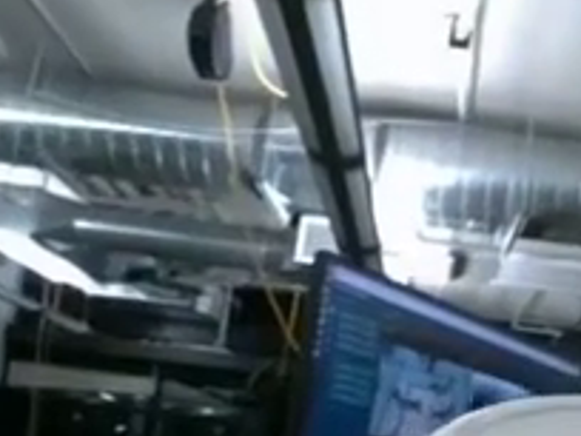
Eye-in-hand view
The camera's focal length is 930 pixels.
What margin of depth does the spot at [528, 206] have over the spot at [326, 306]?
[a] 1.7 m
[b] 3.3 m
[b]
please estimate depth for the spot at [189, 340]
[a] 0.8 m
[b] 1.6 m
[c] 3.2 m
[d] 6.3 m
[d]
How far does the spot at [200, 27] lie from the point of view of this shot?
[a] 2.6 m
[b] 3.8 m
[b]
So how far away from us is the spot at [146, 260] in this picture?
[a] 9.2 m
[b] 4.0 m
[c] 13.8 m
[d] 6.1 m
[d]
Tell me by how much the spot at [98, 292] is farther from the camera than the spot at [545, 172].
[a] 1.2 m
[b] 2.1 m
[b]
